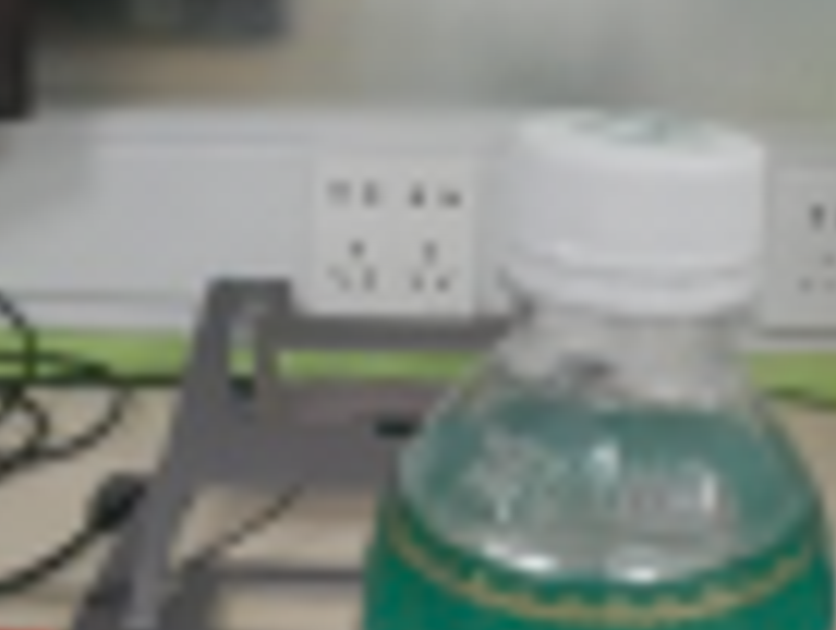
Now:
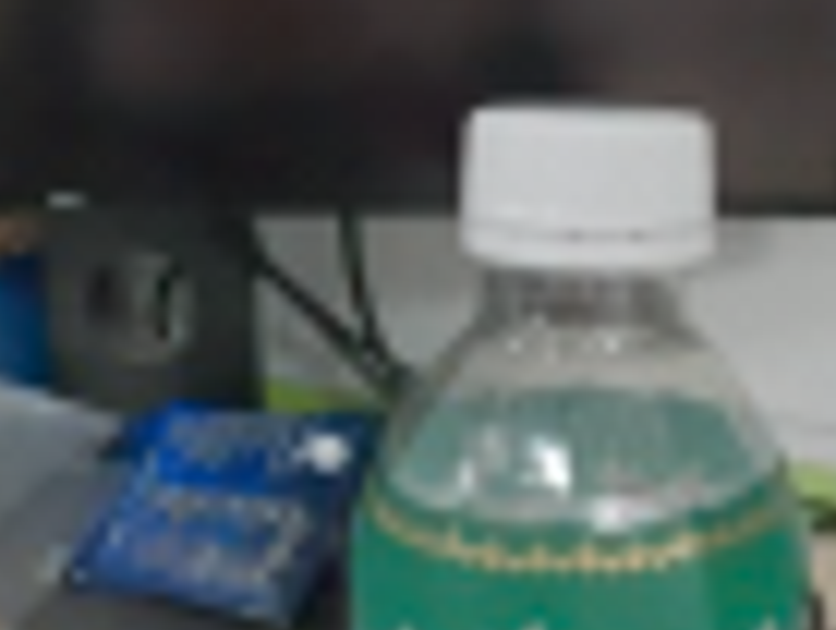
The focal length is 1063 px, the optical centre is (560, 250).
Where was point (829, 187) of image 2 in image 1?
[9, 97]
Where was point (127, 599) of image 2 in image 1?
out of view
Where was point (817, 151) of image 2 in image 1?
out of view
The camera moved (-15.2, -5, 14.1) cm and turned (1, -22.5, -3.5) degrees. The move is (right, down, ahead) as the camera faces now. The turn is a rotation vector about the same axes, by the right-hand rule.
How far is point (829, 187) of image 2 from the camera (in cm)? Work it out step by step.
Same point in image 1: (9, 97)
Lens distortion: too large to triangulate
Estimated depth ~ 35.8 cm
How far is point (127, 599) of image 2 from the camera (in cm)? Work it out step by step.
Same point in image 1: out of view, so can't triangulate
Estimated depth ~ 36.5 cm
